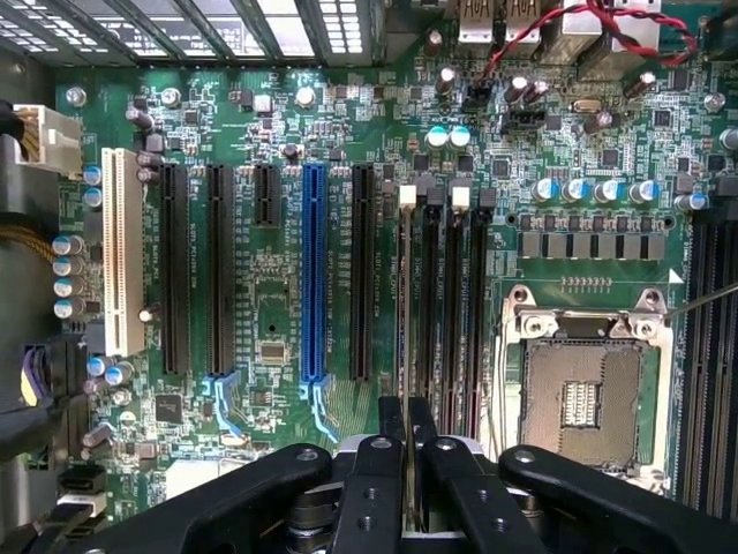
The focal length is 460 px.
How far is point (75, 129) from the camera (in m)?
0.192
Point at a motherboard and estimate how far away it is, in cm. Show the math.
Position in the image: (316, 242)
Endpoints: (63, 280), (692, 253)
Span in the image = √((692 − 63)² + (280 − 253)²) = 630 px
Real span ≈ 27.0 cm
Depth = focal length × real span ÷ span in the image = 460 × 27.0 ÷ 630 = 19.7 cm
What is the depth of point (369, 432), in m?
0.201
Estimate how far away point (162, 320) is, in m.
0.194
